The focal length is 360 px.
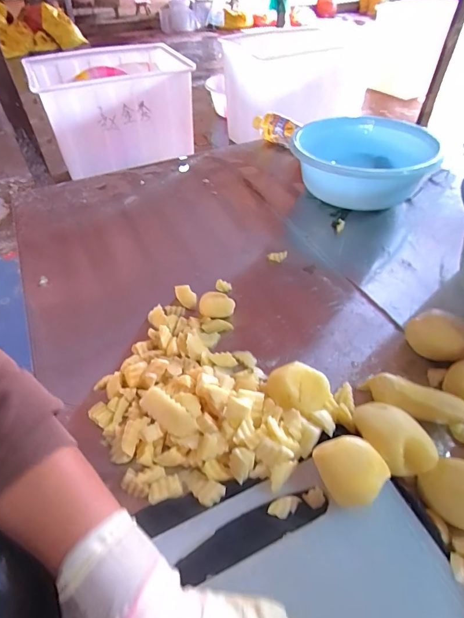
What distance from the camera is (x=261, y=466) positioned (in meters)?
0.353

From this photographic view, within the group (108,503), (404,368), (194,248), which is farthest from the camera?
(194,248)

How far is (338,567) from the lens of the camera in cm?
29.7

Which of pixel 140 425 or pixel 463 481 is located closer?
pixel 463 481

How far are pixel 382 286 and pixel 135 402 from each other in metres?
0.399

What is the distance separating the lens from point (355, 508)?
12.72 inches

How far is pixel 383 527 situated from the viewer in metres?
0.311

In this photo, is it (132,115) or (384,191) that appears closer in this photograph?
(384,191)

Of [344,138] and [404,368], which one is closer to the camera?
[404,368]

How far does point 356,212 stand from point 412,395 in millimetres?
396

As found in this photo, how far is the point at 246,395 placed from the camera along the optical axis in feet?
1.243

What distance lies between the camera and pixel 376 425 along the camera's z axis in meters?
0.356

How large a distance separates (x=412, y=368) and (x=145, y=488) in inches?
13.31

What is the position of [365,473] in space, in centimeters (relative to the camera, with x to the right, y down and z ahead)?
(11.5, 14.0, 30.9)

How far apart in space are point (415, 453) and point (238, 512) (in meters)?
0.173

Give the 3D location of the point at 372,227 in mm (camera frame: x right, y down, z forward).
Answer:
(262, -151, 674)

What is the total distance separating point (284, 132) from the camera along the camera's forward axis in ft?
2.715

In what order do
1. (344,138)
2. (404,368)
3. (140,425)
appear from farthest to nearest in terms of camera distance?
(344,138) > (404,368) > (140,425)

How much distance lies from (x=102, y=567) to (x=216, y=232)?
1.940 meters

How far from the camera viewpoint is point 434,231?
62.5cm

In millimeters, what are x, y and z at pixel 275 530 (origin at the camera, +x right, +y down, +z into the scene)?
(40, 200, 327)

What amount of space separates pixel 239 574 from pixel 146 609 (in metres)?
0.094

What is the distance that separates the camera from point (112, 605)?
22.7 cm
